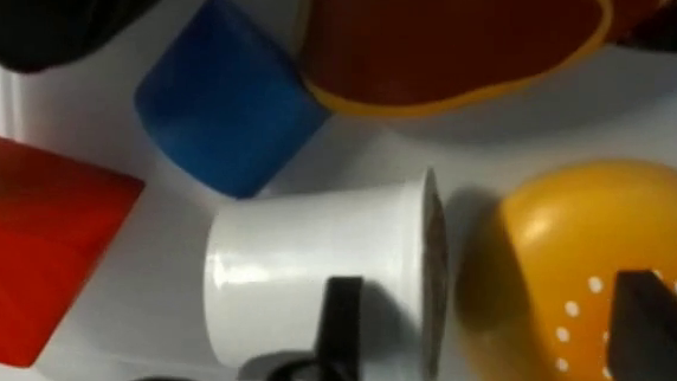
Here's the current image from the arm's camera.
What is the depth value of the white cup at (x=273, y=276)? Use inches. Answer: 6.6 inches.
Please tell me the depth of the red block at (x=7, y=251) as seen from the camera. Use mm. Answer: Roughly 167 millimetres from the viewpoint.
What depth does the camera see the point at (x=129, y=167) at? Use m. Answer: About 0.205 metres from the camera.
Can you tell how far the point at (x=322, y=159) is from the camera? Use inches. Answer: Roughly 7.9 inches from the viewpoint.
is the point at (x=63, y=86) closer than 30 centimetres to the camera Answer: Yes.
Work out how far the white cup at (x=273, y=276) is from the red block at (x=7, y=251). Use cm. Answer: Around 5.1 centimetres.
